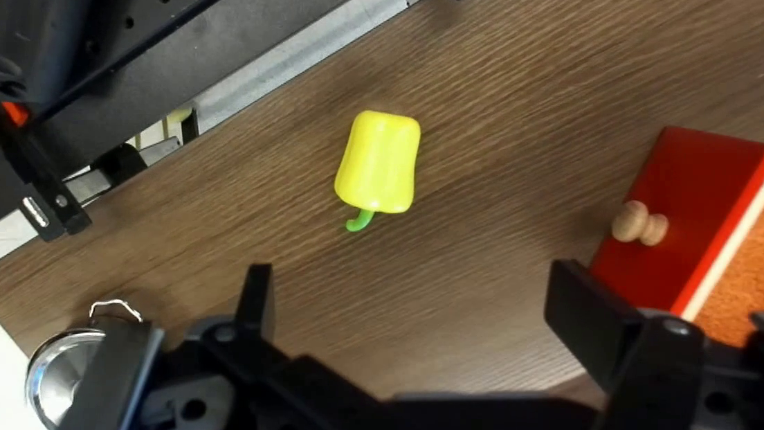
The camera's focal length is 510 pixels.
How wide is the yellow pepper, for grasping purposes (centimeters)? Round it. About 5 cm, judging by the image.
longest dimension the yellow pepper
Report lengths in centimeters. Round it. My estimate is 7 cm.
Which of the yellow pepper and the worktop is at the front, depth-wise? The yellow pepper.
Camera-to-drawer range (centimeters)? Round it. 26 cm or so.
